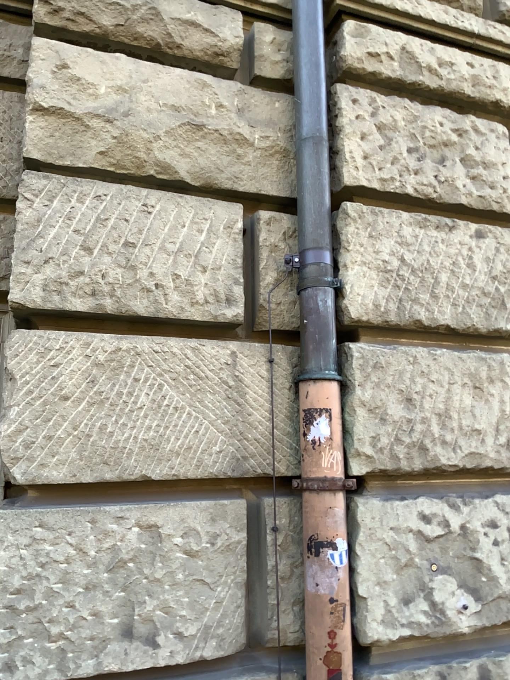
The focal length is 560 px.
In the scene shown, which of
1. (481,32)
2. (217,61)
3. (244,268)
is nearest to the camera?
(244,268)

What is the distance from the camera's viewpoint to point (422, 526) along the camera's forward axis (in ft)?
5.94

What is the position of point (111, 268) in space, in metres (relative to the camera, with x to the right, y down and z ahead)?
(-0.45, -0.20, 1.76)

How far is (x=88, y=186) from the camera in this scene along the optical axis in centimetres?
182

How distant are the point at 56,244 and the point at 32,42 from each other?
746 mm

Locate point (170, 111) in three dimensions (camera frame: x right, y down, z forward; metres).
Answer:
(-0.30, -0.78, 1.98)

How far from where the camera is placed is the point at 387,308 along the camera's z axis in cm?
198

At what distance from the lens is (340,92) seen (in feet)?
6.93

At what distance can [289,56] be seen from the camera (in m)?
2.21

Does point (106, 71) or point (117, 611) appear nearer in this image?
point (117, 611)

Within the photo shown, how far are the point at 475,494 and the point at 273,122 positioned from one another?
5.04 ft

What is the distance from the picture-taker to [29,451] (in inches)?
62.0

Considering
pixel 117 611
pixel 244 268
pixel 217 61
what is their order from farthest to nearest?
pixel 217 61 > pixel 244 268 > pixel 117 611

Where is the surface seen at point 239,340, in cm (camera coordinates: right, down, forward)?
(-5, 3, 196)

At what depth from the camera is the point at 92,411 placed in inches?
65.4

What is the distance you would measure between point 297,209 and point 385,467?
93 cm

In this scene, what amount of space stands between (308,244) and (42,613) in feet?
4.54

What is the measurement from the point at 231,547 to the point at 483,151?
71.8 inches

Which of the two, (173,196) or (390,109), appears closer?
(173,196)

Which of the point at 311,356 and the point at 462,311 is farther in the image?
the point at 462,311

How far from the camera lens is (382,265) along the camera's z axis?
1.99m

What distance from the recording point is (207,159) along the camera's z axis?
202cm

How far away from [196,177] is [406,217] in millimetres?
783
